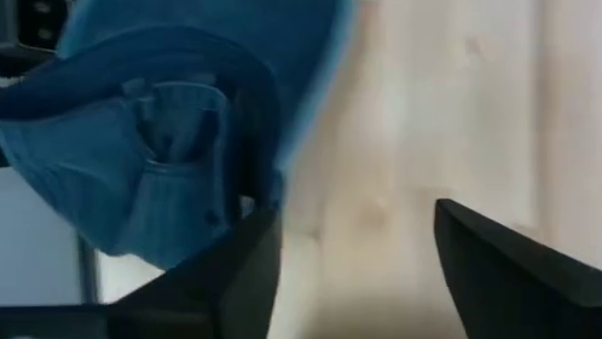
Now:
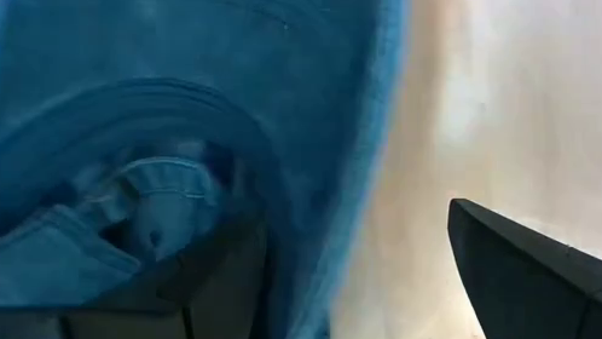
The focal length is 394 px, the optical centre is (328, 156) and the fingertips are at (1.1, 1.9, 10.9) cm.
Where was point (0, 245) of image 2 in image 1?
[74, 115]
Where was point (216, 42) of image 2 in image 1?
[242, 15]
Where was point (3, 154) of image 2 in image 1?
[87, 56]
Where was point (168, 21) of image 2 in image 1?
out of view
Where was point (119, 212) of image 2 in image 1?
[149, 113]
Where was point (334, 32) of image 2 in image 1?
[312, 20]
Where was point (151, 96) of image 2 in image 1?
[193, 40]
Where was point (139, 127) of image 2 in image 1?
[175, 58]
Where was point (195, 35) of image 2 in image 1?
[229, 7]
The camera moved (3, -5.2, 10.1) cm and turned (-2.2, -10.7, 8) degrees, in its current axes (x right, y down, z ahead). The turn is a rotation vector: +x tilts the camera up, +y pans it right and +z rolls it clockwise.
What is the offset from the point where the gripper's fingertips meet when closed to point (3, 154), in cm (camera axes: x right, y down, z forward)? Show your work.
Match in image 1: (87, 56)
Lens distortion: small
With the camera's turn undone = (87, 56) rotated by (2.2, 10.7, -8) degrees = (166, 77)
Disparity in x = 166 - 3 = 163 px
Pixels from centre = 166 - 328 = -162 px
Depth = (focal length × move right - pixels from centre × move ahead) / disparity = (394 × 3 - (-162) × 10.1) / 163 = (1182 - (-1636.2)) / 163 = 2818.2 / 163 = 17.3 cm
Right of the camera ≈ -14.5 cm
Down from the camera ≈ -0.1 cm
From the fingertips = (right, down, depth) - fingertips = (-14.5, -0.1, 17.3) - (1.1, 1.9, 10.9) = (-15.6, -2.0, 6.4) cm
Between the fingers? no
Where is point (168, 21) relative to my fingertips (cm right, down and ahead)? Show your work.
Match in image 1: out of view, so can't triangulate
Depth ≈ 16.4 cm
Right of the camera = (x - centre x) × depth / focal length = (168 - 328) × 16.4 / 394 = -6.7 cm
Down from the camera = (y - centre y) × depth / focal length = (21 - 156) × 16.4 / 394 = -5.6 cm
From the fingertips = (right, down, depth) - fingertips = (-6.7, -5.6, 16.4) - (1.1, 1.9, 10.9) = (-7.8, -7.5, 5.5) cm
Between the fingers? no
